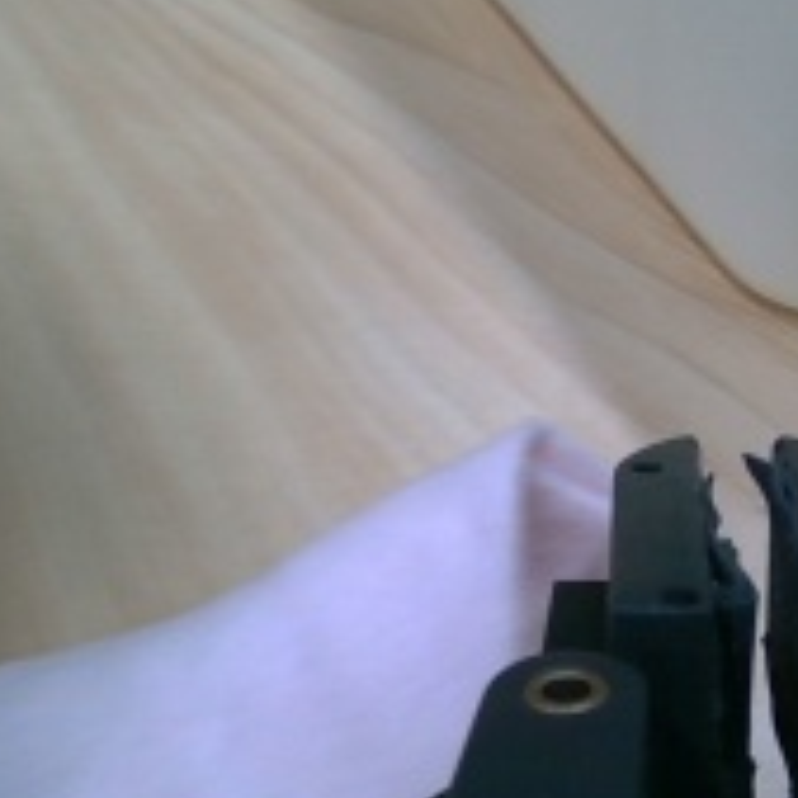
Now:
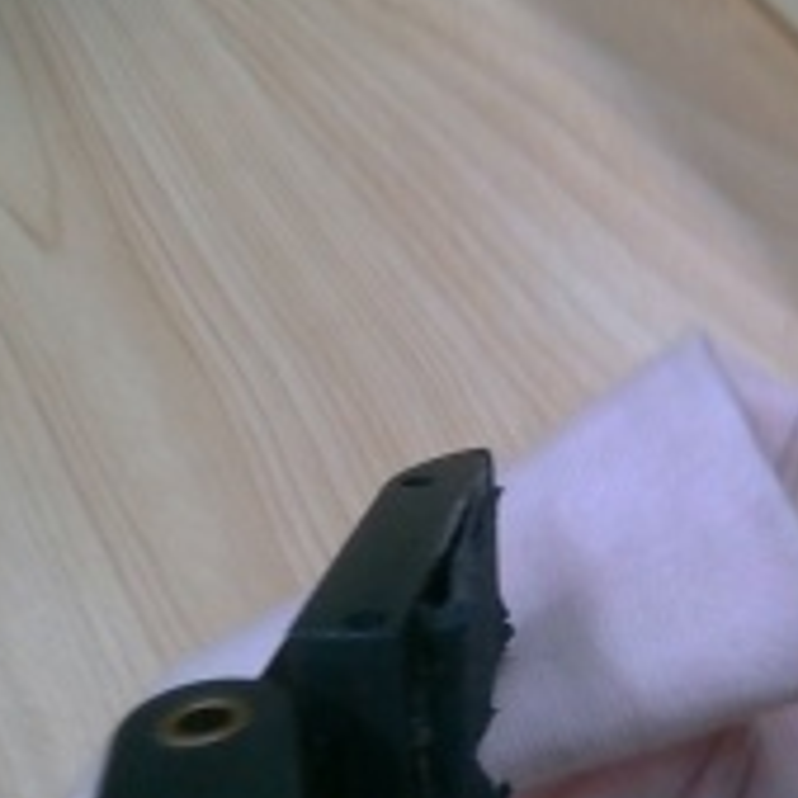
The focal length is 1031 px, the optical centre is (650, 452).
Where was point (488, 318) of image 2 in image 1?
[279, 363]
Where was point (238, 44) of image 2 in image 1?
[59, 88]
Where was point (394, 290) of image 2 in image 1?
[187, 331]
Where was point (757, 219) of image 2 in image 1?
[551, 290]
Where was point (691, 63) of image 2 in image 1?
[505, 145]
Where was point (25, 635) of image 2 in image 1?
out of view
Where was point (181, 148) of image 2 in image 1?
out of view
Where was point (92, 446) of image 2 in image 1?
out of view
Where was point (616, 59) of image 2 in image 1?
[433, 135]
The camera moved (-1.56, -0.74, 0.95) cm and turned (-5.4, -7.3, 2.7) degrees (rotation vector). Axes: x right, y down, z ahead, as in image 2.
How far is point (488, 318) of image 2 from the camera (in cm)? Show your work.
In image 1: (279, 363)
Lens distortion: small
With the camera's turn undone = (279, 363) rotated by (5.4, 7.3, -2.7) degrees = (412, 283)
Shift in x = 412 - 488 = -76 px
Pixels from centre = 412 - 650 = -238 px
Depth = (focal length · move right - pixels from centre · move ahead) / shift = (1031 · (-1.56) - (-238) · 0.95) / (-76) = (-1608.36 - (-226.1)) / (-76) = -1382.26 / (-76) = 18.2 cm
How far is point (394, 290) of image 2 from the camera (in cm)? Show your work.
In image 1: (187, 331)
Lens distortion: small
With the camera's turn undone = (187, 331) rotated by (5.4, 7.3, -2.7) degrees = (325, 258)
Shift in x = 325 - 394 = -69 px
Pixels from centre = 325 - 650 = -325 px
Depth = (focal length · move right - pixels from centre · move ahead) / shift = (1031 · (-1.56) - (-325) · 0.95) / (-69) = (-1608.36 - (-308.75)) / (-69) = -1299.61 / (-69) = 18.8 cm
